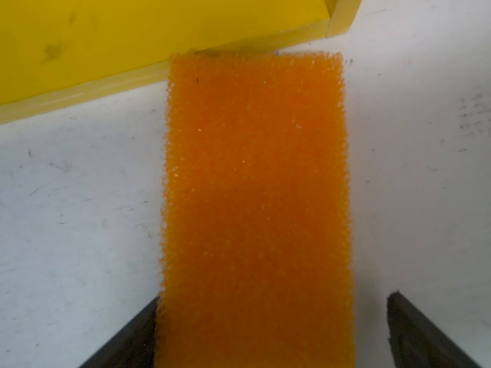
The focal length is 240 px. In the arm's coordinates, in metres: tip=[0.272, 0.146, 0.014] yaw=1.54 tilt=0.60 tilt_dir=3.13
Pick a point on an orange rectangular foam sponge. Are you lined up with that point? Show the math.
Orange rectangular foam sponge: at (254, 181)
Going straight down, the gripper lands at: (278, 296)
Offset right in the image ≈ -0.008 m
Offset up in the image ≈ 0.045 m
Image right, in the arm's axes = (cos(yaw), sin(yaw)) = (cos(1.54), sin(1.54)) = (0.031, 1.000)
Image up, in the arm's axes = (-sin(yaw), cos(yaw)) = (-1.000, 0.031)
Move = offset right * image right + offset up * image up = -0.008 * (0.031, 1.000) + 0.045 * (-1.000, 0.031) = (-0.045, -0.007) m
Target = tip + move = (0.272, 0.146) + (-0.045, -0.007) = (0.227, 0.139) m
Distance to move = sqrt((-0.045)^2 + (-0.007)^2) = 0.046 m
Lined up (within 0.02 m)? 0.046 >= 0.02, so no
